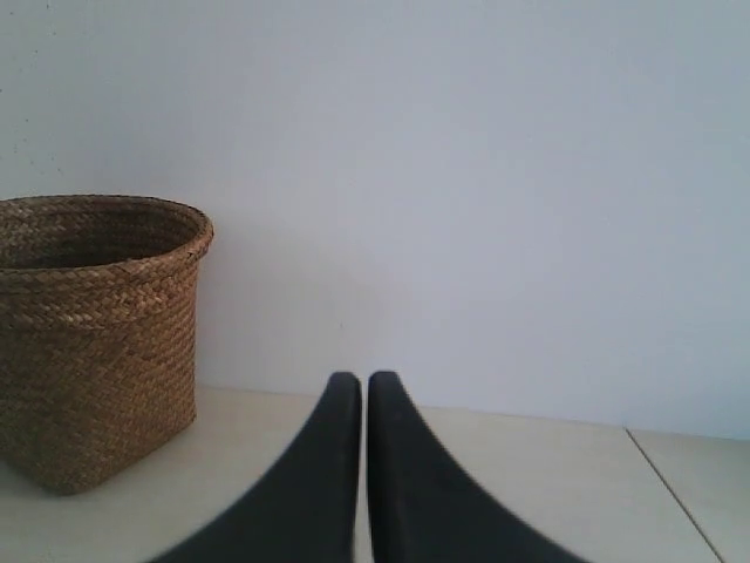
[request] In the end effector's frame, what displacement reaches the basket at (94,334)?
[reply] left: 231mm; down: 161mm; forward: 338mm
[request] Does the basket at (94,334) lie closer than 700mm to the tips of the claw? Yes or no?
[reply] yes
